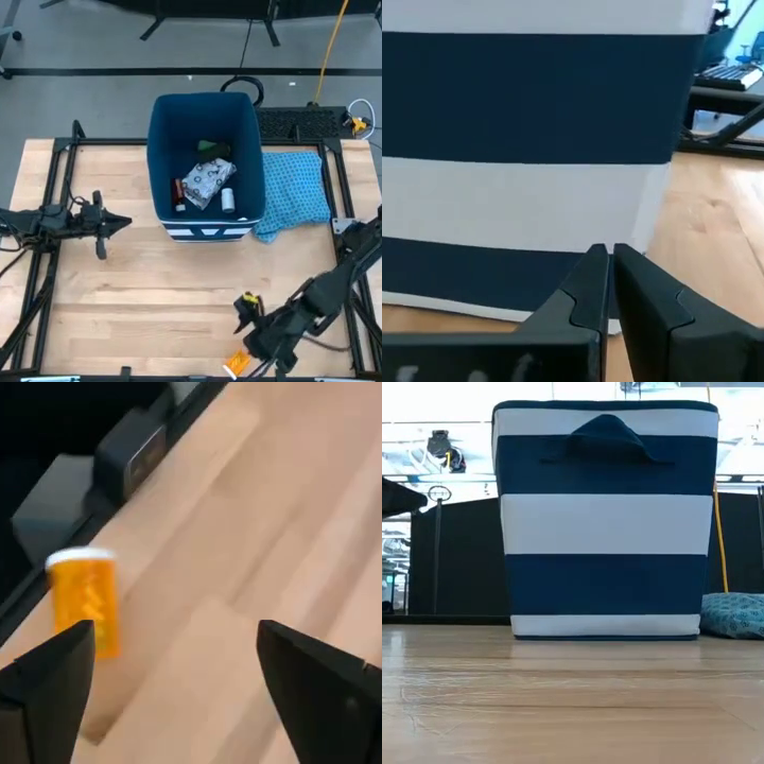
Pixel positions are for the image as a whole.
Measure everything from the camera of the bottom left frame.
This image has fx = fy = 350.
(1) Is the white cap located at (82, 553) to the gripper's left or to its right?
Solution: left
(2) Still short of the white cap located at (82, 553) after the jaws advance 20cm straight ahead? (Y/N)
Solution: N
